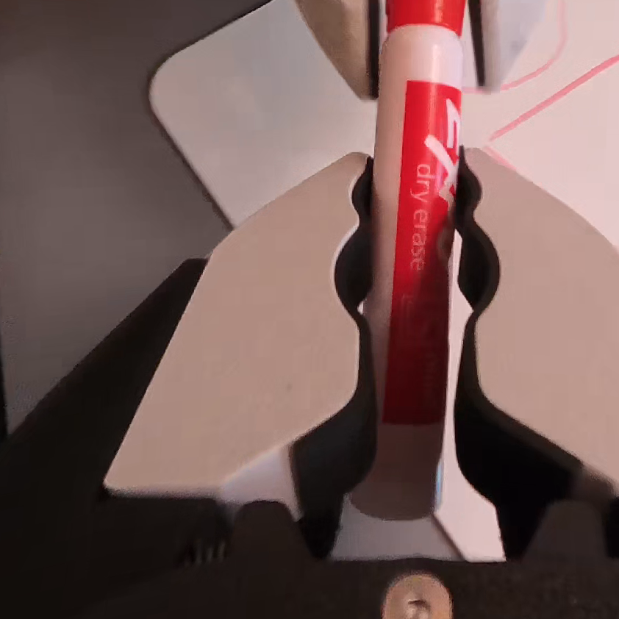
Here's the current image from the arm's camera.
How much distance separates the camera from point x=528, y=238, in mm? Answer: about 94mm
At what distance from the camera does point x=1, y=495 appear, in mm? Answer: about 74mm
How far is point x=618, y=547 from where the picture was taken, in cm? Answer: about 6.4cm
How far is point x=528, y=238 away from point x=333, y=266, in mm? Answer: about 33mm
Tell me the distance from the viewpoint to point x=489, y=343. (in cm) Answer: about 7.9cm
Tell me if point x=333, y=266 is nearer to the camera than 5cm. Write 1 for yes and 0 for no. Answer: 0
